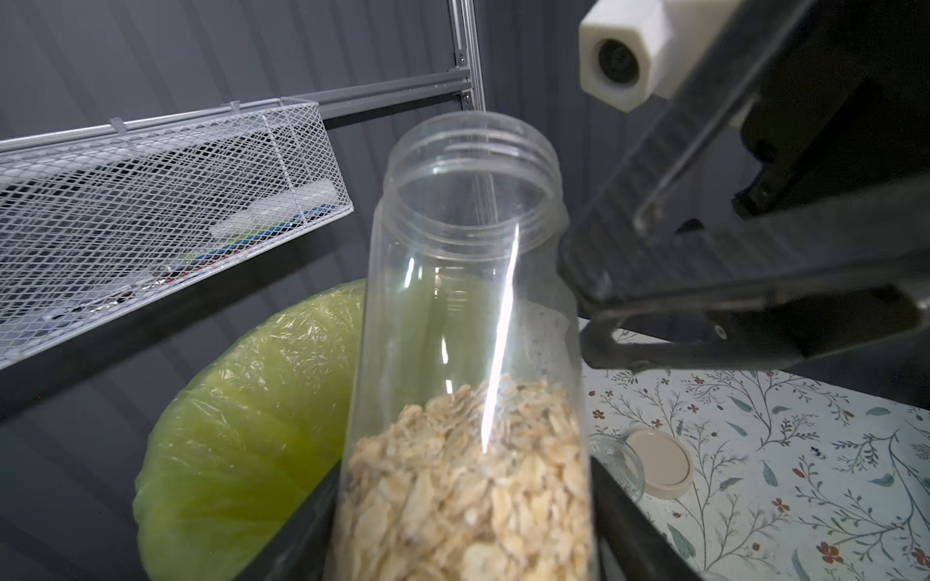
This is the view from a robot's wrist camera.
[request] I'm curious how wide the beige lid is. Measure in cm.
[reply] 6.2 cm
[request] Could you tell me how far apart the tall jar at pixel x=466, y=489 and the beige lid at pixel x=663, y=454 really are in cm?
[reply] 47.7 cm
